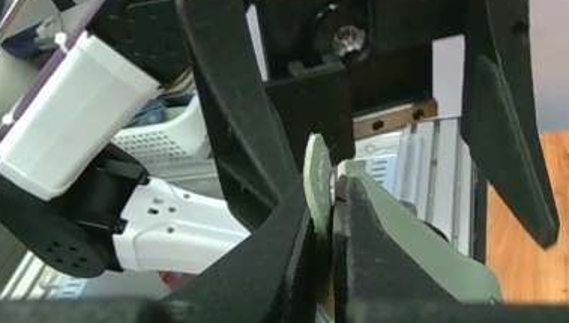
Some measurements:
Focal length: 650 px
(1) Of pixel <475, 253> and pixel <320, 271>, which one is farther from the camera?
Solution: Pixel <475, 253>.
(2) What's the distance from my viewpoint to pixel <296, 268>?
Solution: 93mm.
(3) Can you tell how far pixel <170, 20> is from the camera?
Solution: 339mm.
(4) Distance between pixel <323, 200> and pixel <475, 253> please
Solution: 555mm.
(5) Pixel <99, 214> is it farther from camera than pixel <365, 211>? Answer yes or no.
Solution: Yes.
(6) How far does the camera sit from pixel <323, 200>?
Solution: 124mm.
